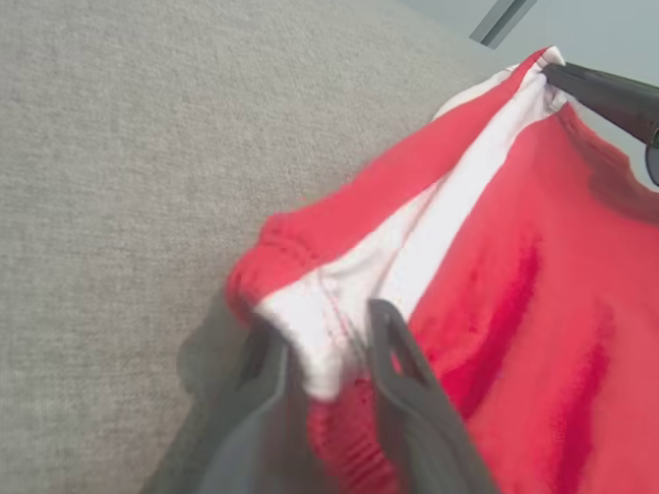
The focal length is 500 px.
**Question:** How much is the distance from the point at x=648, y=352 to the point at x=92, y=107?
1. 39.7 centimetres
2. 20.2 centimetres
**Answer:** 2.

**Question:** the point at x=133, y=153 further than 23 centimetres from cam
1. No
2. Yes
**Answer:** 1.

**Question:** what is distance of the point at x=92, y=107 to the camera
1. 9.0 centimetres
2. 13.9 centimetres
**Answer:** 2.

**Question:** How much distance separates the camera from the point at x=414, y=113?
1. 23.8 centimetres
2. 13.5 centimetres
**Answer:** 1.

